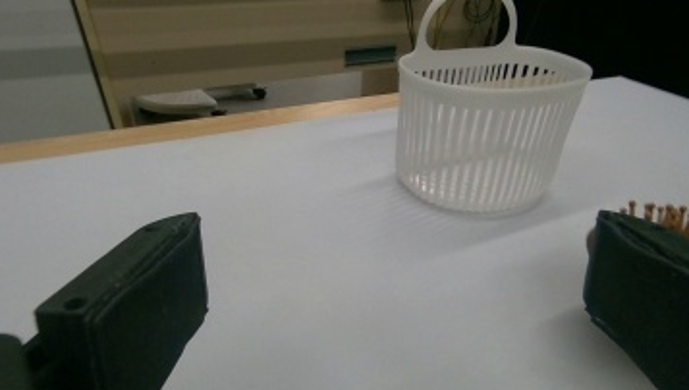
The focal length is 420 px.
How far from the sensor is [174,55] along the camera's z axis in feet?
4.326

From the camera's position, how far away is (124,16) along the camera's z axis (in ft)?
3.954

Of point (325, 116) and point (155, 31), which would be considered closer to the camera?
point (325, 116)

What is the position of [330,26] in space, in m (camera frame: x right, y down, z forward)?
(-0.046, -0.583, 1.459)

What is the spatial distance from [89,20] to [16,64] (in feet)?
0.738

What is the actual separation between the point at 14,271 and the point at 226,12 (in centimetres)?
123.7

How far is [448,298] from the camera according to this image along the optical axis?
23.3cm

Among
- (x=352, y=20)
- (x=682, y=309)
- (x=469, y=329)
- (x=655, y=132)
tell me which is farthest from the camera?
(x=352, y=20)

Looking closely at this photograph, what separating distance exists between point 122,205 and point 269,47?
123.0 centimetres

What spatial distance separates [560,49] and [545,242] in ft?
4.508

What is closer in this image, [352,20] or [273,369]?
[273,369]

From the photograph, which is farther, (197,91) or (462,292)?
(197,91)

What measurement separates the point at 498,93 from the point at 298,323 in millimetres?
172

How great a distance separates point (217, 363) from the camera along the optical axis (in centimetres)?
19.5

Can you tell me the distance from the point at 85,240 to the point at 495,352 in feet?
0.833

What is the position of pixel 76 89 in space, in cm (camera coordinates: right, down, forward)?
(-77.9, -30.5, 122.7)

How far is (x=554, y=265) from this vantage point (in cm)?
25.8

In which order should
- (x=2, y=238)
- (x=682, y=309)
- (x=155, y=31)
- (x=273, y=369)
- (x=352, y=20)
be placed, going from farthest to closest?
1. (x=352, y=20)
2. (x=155, y=31)
3. (x=2, y=238)
4. (x=273, y=369)
5. (x=682, y=309)

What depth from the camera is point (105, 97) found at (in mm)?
1285

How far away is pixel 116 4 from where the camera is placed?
118.2cm

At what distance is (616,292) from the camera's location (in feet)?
0.269

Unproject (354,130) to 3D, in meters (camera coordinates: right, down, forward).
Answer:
(0.010, -0.065, 0.422)

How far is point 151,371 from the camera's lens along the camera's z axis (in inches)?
2.81
